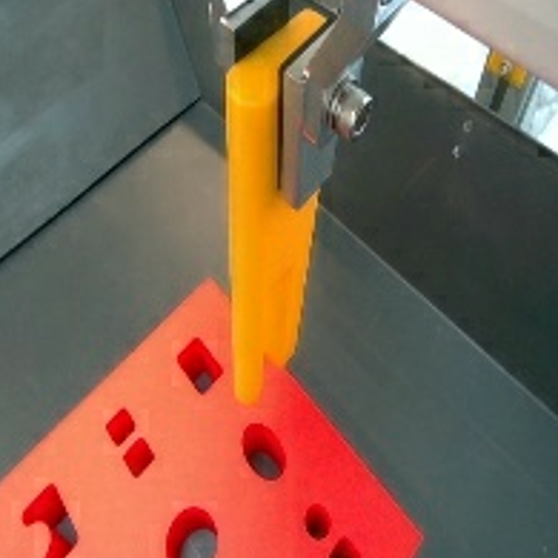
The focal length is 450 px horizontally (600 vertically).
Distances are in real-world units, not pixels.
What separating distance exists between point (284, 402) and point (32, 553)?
19.4 cm

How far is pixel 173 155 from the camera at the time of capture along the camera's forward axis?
538 millimetres

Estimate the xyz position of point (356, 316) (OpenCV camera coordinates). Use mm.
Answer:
(76, 27, 448)

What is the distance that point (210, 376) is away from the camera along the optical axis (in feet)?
1.311

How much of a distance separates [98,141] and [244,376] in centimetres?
38.7

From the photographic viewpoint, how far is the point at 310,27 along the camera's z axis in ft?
0.442

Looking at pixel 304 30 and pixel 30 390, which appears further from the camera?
pixel 30 390

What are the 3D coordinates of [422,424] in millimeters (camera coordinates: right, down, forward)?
(125, 96, 402)

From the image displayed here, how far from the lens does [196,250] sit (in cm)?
47.8

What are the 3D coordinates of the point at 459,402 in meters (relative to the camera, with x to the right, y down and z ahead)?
(0.161, 0.082, 0.411)

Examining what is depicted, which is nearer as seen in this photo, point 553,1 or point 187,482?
point 553,1

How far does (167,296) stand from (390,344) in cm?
22.3

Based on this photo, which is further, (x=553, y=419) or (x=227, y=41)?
(x=553, y=419)

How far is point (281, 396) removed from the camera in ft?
1.173

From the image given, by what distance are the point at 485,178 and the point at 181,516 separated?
1.033 feet

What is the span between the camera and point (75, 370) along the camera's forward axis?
41.4cm

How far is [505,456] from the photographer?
1.283 ft

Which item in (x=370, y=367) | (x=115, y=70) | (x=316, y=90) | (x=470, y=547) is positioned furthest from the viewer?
(x=115, y=70)

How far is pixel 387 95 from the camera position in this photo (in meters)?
0.414

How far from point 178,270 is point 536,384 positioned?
34.7 cm

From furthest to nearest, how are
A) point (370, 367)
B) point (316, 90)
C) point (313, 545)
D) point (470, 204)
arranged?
point (370, 367), point (470, 204), point (313, 545), point (316, 90)

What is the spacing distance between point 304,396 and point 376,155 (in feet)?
0.645

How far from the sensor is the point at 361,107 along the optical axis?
4.54 inches
